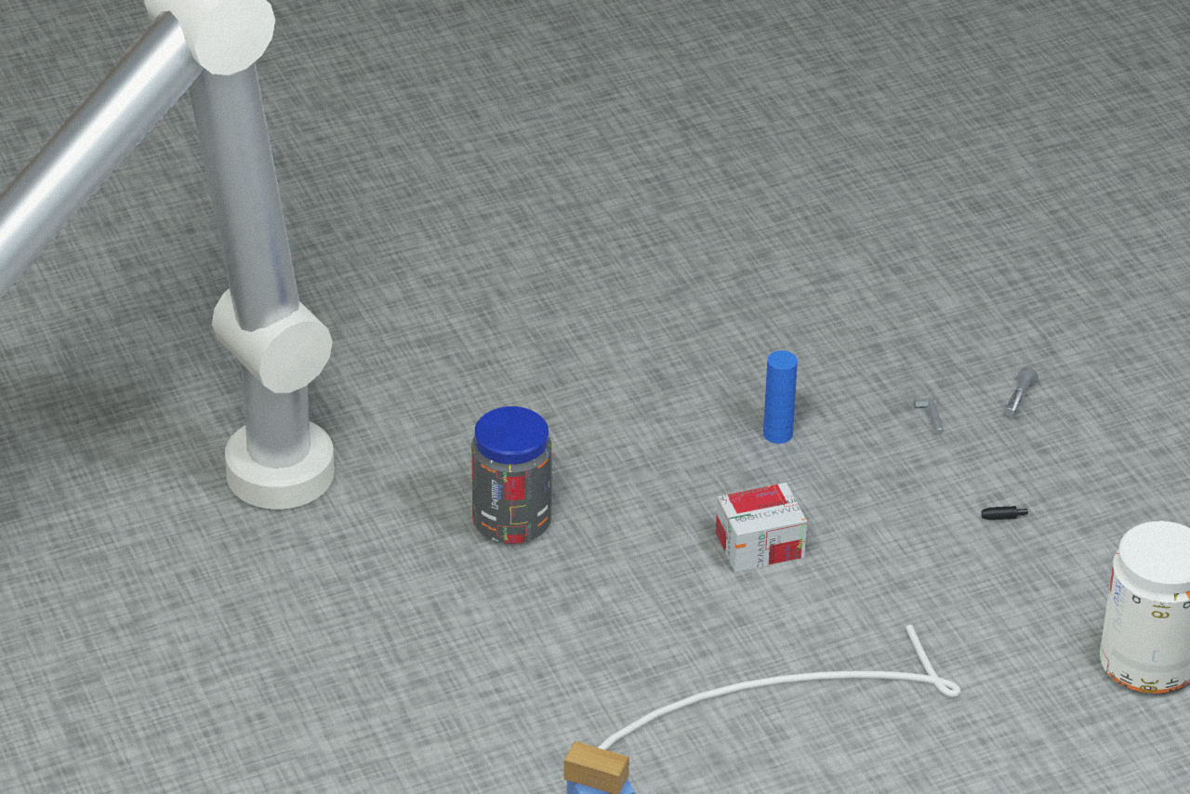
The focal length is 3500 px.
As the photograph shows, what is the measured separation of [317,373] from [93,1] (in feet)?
2.832

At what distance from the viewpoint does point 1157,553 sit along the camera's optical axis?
2.954 m

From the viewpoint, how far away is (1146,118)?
3665mm

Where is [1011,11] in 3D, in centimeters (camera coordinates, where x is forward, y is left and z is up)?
(381.5, -45.4, 42.0)

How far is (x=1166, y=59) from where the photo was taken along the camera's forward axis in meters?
3.748

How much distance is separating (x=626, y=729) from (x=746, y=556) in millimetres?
232

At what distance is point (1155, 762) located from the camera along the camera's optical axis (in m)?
2.951

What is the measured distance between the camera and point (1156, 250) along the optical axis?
3492mm

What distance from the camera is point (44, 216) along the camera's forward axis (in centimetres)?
281.2

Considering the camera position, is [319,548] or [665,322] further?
[665,322]

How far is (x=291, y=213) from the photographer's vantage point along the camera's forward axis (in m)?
3.521

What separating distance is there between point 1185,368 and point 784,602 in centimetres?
51.8

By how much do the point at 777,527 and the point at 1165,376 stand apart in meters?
0.470

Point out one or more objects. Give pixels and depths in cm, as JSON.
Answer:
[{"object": "cylinder", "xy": [780, 396], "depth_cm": 322.2}, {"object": "jar", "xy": [1149, 610], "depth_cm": 294.7}]

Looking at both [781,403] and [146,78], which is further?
[781,403]

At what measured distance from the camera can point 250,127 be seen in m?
2.916

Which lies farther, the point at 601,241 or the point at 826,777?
the point at 601,241

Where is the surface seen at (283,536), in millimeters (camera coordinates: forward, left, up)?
(3153, 281, -126)
